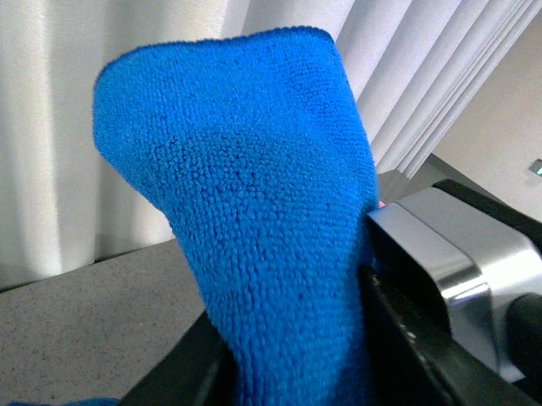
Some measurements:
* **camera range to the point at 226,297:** 7.0 centimetres
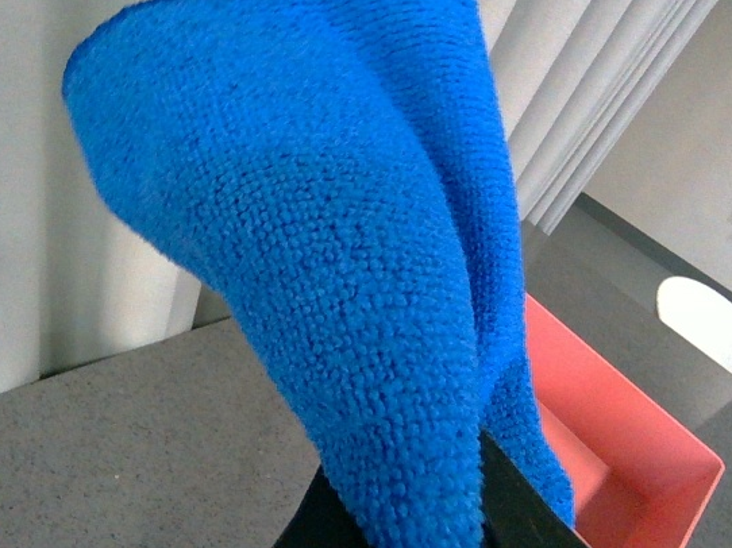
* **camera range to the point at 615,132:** 100.7 centimetres
